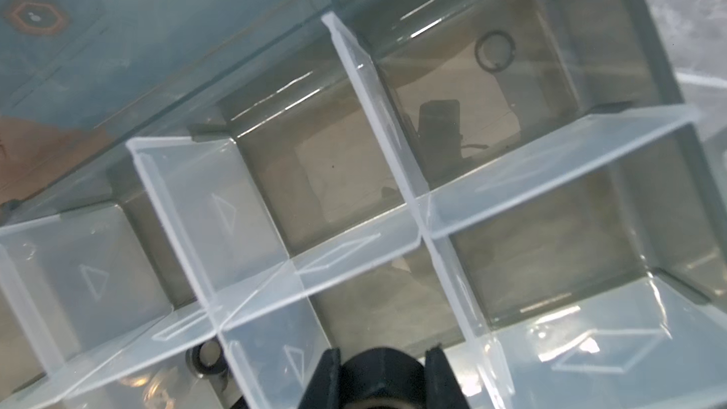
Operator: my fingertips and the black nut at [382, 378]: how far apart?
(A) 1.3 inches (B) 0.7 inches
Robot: B
